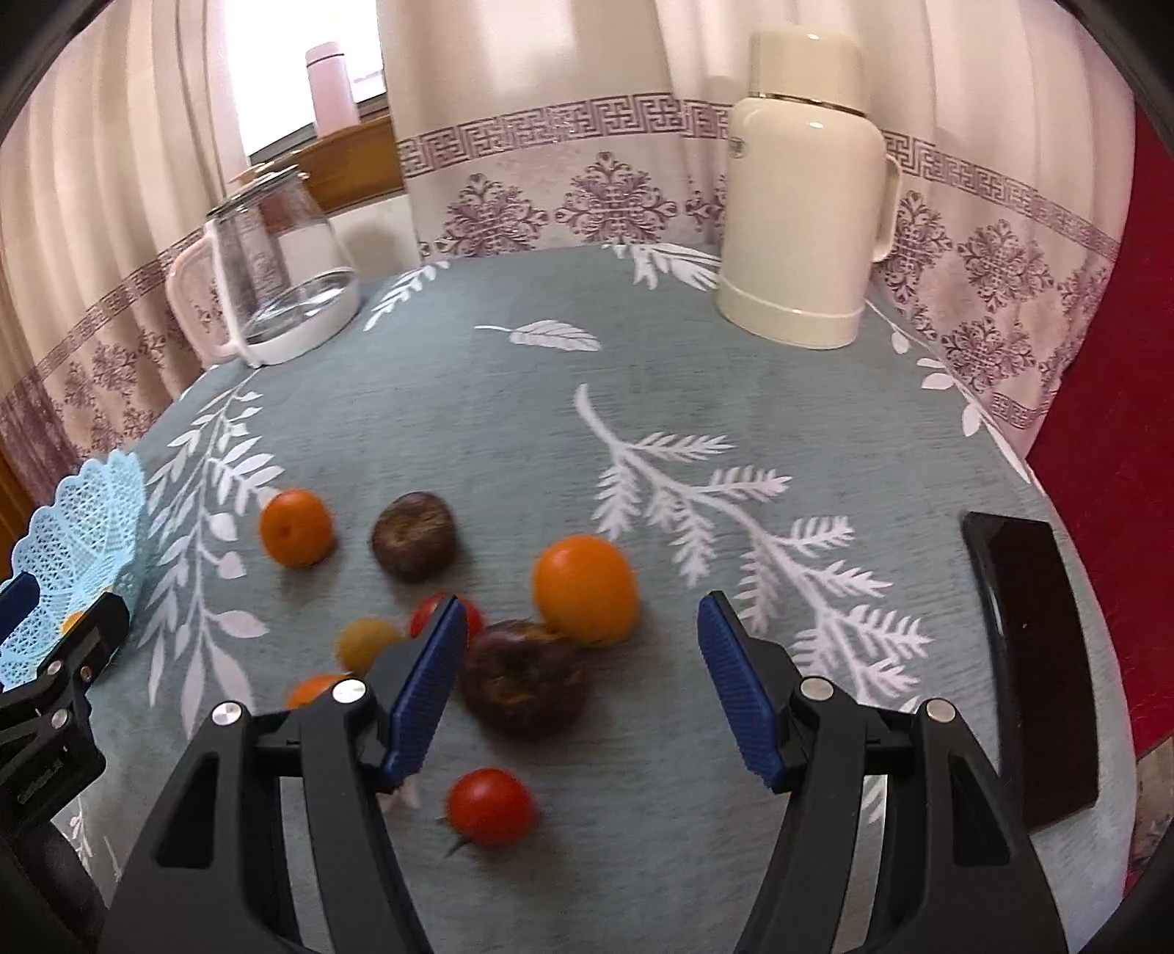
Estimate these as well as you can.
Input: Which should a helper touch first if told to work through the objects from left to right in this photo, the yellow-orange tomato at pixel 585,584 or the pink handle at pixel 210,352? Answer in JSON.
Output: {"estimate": "the pink handle"}
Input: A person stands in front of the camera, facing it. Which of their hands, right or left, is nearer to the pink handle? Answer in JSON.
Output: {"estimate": "right"}
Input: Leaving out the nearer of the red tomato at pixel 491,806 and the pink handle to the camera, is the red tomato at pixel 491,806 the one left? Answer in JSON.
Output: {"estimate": "no"}
